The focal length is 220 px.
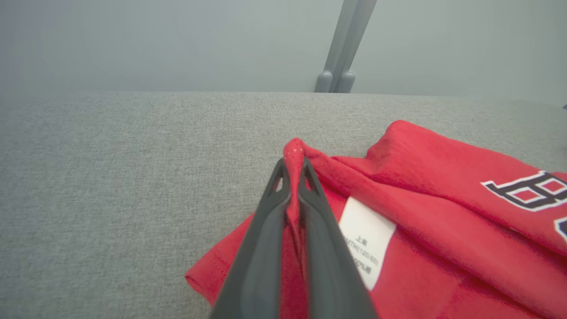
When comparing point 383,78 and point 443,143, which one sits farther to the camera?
point 383,78

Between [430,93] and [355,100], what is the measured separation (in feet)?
1.773

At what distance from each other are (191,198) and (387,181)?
0.449 ft

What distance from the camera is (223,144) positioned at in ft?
0.622

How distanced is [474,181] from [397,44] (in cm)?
50.4

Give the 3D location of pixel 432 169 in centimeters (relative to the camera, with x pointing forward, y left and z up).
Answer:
(14.5, -10.2, -1.1)

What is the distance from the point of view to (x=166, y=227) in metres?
0.137

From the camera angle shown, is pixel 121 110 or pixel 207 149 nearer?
pixel 207 149

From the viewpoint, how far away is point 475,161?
15.3 centimetres

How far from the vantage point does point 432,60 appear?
0.568 metres

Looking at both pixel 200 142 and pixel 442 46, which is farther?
pixel 442 46

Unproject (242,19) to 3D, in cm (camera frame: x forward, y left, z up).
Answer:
(42.5, 8.0, 26.7)

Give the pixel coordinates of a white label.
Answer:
(367,248)

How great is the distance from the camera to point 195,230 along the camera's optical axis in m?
0.139

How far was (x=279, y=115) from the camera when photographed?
0.752ft

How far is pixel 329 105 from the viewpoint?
10.22 inches

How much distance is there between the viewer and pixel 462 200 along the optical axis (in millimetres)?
128

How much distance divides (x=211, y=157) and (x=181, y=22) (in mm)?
374
